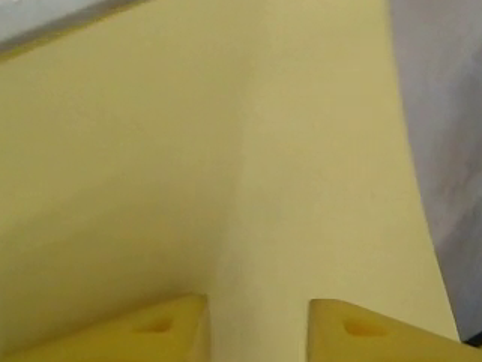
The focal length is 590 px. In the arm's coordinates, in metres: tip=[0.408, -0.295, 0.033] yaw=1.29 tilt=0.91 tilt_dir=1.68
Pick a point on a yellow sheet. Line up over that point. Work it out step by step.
Yellow sheet: at (201, 140)
Going straight down, the gripper lands at: (198, 300)
Gap right in the image: about 0.000 m
Gap up in the image: about 0.028 m
Image right, in the arm's axes = (cos(yaw), sin(yaw)) = (cos(1.29), sin(1.29)) = (0.277, 0.961)
Image up, in the arm's axes = (-sin(yaw), cos(yaw)) = (-0.961, 0.277)
Move = gap right * image right + gap up * image up = 0.000 * (0.277, 0.961) + 0.028 * (-0.961, 0.277) = (-0.027, 0.008) m
New position = tip + move = (0.408, -0.295) + (-0.027, 0.008) = (0.381, -0.287) m
Length of the move = sqrt((-0.027)^2 + 0.008^2) = 0.028 m
Already lined up (within 0.02 m)? 0.028 >= 0.02, so no
